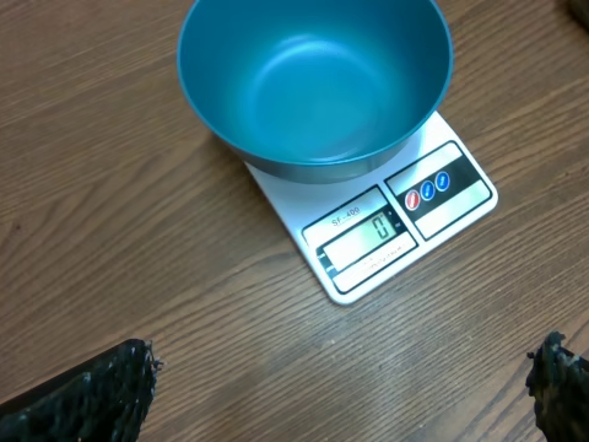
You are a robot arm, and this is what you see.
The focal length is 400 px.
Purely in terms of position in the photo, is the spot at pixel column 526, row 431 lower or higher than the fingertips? The spot at pixel column 526, row 431 is lower in the photo.
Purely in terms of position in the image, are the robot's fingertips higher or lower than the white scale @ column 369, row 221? The robot's fingertips are lower in the image.
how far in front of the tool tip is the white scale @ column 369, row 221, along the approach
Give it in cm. About 19.1 cm along the axis.
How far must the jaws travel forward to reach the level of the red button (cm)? 20.6 cm along the approach axis.
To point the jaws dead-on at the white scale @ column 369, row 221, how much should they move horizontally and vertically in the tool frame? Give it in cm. It's 1.6 cm right and 5.6 cm down.
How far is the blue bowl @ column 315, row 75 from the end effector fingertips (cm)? Approximately 25.9 cm.
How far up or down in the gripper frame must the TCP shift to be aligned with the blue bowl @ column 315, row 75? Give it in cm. It's 3.8 cm up in the gripper's frame.
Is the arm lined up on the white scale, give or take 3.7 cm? no
